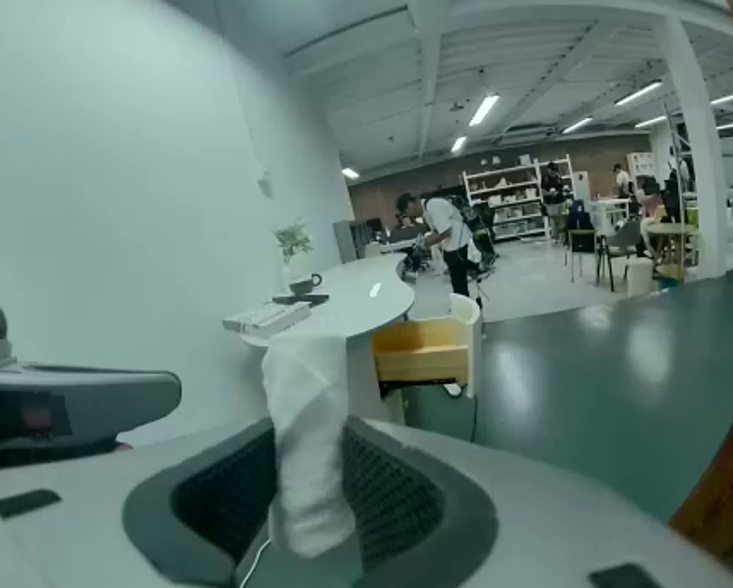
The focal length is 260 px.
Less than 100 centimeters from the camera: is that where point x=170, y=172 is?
Yes.
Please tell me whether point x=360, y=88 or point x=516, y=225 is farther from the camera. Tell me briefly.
I think point x=516, y=225.
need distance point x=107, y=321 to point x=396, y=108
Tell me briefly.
Somewhere around 325 centimeters.
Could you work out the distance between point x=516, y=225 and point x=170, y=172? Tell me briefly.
It comes to 489 centimeters.
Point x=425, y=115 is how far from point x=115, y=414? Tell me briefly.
It's about 357 centimeters.
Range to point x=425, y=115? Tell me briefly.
It's 278 centimeters away.
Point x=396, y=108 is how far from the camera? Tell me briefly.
263 centimeters from the camera.
